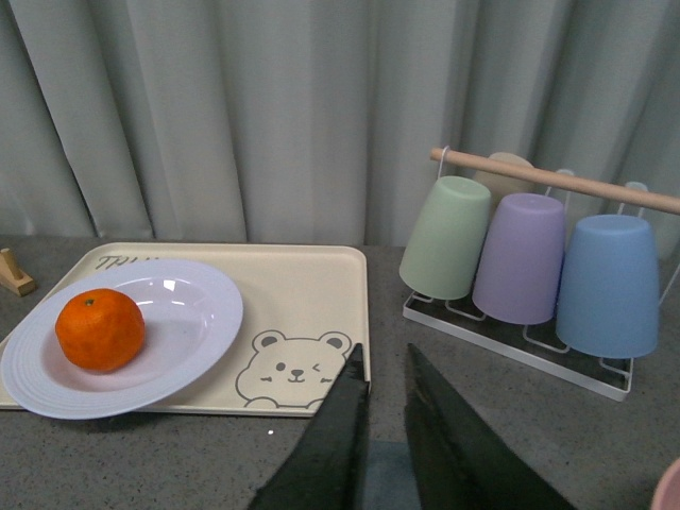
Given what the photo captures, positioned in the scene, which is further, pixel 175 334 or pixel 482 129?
pixel 482 129

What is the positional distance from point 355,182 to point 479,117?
0.609ft

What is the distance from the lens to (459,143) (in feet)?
1.93

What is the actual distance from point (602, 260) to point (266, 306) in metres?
0.35

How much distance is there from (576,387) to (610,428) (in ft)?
0.15

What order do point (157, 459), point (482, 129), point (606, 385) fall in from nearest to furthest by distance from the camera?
point (157, 459)
point (606, 385)
point (482, 129)

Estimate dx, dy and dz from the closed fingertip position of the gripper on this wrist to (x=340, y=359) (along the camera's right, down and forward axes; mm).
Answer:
(-8, 79, 332)

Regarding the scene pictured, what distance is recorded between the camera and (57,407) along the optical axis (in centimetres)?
34.1

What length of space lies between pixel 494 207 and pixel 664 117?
32.3 centimetres

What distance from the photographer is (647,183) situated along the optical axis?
583 millimetres

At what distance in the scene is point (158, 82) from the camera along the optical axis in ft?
1.60

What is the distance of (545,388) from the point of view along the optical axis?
15.98 inches

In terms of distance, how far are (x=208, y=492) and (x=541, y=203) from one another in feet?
1.19

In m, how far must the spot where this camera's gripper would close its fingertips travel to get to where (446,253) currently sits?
0.32

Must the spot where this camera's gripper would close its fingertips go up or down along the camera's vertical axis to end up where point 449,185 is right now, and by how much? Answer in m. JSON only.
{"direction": "up", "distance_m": 0.094}

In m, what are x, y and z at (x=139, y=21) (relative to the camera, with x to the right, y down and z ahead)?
(-0.215, -0.255, 0.448)

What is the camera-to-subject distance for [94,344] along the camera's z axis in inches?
14.90

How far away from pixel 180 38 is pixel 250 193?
0.21 metres

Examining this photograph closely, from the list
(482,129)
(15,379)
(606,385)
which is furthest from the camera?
(482,129)

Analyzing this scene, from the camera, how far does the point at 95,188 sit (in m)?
0.58

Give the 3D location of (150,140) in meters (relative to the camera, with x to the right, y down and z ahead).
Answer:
(-0.252, -0.158, 0.558)

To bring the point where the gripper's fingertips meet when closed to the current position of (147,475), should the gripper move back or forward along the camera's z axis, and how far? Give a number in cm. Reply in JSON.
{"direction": "forward", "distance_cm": 23.0}

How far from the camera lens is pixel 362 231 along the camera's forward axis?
62.8cm

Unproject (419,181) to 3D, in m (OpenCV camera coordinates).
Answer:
(0.107, -0.107, 0.574)

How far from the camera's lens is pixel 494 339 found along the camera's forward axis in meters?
0.45

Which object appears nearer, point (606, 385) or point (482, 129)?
point (606, 385)
